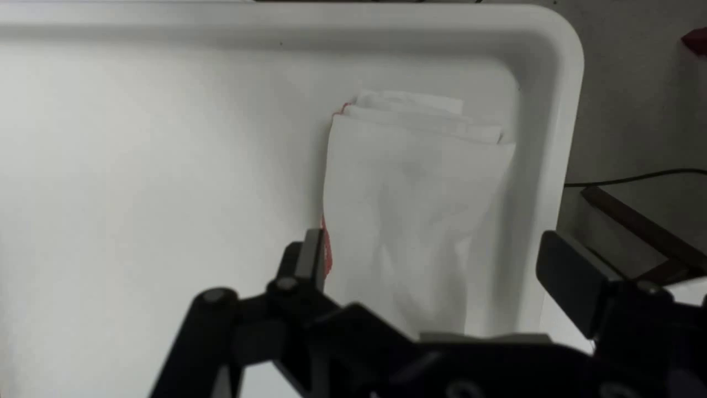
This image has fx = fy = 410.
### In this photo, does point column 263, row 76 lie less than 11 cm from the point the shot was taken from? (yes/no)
No.

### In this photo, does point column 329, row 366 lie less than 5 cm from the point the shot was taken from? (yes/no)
No.

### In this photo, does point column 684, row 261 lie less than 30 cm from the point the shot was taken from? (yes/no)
No.

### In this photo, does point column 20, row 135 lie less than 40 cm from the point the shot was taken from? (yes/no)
Yes.

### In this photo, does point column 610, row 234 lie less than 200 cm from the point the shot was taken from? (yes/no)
Yes.

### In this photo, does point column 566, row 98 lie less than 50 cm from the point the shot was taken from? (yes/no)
Yes.

